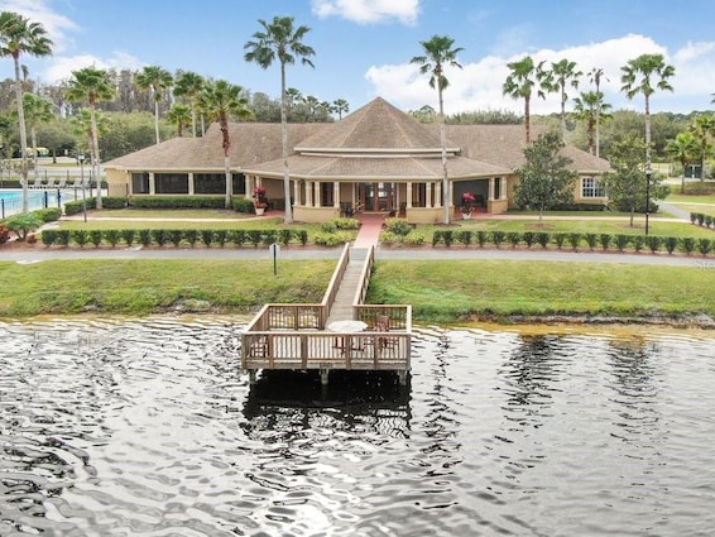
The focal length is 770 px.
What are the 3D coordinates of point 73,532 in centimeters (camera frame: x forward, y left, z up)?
(1464, 535, -498)

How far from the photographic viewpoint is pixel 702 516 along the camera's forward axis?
15.2 metres

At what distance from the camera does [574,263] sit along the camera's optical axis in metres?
36.0

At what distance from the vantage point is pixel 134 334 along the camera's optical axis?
94.1ft

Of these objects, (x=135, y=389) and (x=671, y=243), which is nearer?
(x=135, y=389)

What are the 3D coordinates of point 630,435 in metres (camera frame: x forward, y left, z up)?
(19.02, -6.75, -4.12)

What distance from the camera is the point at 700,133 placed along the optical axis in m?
76.7

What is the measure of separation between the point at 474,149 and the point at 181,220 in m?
24.3

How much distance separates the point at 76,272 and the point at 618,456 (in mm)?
26426

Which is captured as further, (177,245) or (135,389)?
(177,245)

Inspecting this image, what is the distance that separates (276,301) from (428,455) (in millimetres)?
15932

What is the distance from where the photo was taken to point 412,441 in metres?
18.8

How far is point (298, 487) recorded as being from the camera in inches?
649

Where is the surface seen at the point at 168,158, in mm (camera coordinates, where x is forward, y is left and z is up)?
(63422, 15505, 9026)

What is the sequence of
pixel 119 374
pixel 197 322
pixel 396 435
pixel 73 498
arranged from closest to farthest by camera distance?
pixel 73 498 → pixel 396 435 → pixel 119 374 → pixel 197 322

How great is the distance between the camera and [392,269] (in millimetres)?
35645

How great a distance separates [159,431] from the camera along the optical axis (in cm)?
1928

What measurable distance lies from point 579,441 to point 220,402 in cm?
957

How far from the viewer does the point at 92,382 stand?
22976mm

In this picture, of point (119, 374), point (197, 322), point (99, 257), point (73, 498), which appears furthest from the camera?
point (99, 257)

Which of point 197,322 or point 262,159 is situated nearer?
point 197,322

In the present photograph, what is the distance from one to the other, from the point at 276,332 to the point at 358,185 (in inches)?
1289

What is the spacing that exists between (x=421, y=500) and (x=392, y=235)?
1043 inches
